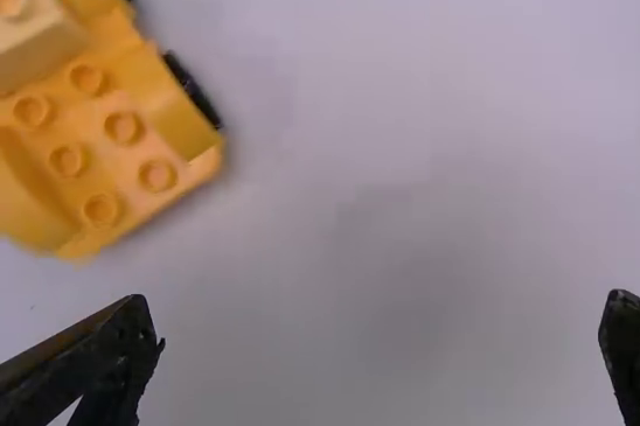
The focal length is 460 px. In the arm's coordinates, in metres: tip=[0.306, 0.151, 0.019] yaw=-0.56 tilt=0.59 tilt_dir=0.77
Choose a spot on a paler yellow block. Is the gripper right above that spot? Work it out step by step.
Paler yellow block: at (25, 18)
Where the gripper would land: (350, 277)
Offset right in the picture ≈ -0.082 m
Offset up in the picture ≈ 0.069 m
Picture right, in the arm's axes = (cos(yaw), sin(yaw)) = (cos(-0.56), sin(-0.56)) = (0.847, -0.531)
Picture up, in the arm's axes = (-sin(yaw), cos(yaw)) = (0.531, 0.847)
Move = offset right × picture right + offset up × picture up = -0.082 × (0.847, -0.531) + 0.069 × (0.531, 0.847) = (-0.033, 0.102) m
Goal = tip + move = (0.306, 0.151) + (-0.033, 0.102) = (0.273, 0.253) m
Distance to move = √((-0.033)² + 0.102²) = 0.107 m
Lined up (within 0.02 m)? 0.107 ≥ 0.02, so no
